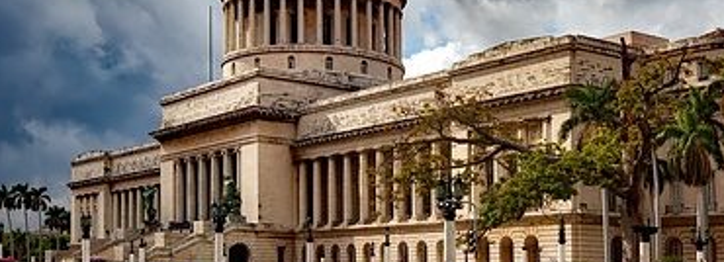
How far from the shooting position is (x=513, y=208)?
2715 inches

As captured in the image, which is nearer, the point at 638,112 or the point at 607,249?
the point at 638,112

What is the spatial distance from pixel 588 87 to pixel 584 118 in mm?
1580

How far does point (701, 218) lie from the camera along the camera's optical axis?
2834 inches

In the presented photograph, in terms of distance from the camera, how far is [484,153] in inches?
2971

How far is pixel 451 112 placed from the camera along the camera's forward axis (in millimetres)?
71250

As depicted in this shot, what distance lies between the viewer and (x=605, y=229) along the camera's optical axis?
257 ft

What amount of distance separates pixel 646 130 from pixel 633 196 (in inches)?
131

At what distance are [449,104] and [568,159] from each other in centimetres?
1036

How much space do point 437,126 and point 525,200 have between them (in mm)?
7115

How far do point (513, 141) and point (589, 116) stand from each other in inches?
241

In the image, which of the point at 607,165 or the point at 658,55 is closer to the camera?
the point at 607,165

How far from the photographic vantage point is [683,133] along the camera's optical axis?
68159mm

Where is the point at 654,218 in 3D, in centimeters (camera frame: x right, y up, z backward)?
(1548, -461, -7412)

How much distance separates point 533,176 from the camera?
67.1 metres

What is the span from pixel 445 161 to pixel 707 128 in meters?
13.1

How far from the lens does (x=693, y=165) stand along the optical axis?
69843mm

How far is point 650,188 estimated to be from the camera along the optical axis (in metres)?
79.4

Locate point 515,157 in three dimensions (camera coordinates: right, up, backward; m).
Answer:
(7.95, -1.37, -72.66)

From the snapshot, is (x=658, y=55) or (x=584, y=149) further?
(x=658, y=55)

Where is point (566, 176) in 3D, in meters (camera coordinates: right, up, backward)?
(9.58, -2.16, -65.73)
